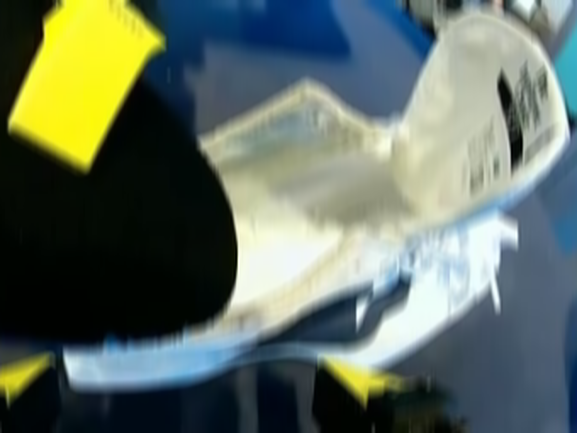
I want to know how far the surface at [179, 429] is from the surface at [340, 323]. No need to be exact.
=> ~98 mm
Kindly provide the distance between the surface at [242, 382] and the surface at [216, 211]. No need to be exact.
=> ~113 mm
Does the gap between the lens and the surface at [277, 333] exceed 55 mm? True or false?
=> true
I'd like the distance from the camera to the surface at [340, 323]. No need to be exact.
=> ~145 mm
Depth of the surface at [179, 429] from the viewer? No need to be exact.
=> ~154 mm
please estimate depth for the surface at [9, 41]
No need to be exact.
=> ~51 mm
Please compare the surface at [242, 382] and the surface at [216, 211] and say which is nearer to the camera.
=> the surface at [216, 211]
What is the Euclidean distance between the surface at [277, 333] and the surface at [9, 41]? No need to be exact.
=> ~124 mm
